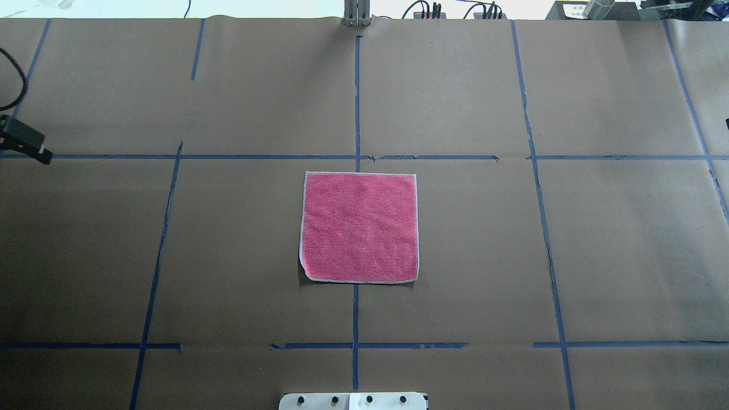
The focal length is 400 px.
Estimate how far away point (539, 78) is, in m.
0.976
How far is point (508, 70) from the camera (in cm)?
98.4
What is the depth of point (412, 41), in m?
1.021
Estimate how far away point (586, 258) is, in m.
0.820
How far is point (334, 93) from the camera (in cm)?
95.9
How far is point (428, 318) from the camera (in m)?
0.776
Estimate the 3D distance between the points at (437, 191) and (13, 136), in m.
0.717
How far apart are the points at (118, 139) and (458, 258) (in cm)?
80.0
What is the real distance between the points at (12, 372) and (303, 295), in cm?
54.4
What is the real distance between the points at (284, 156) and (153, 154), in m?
0.295
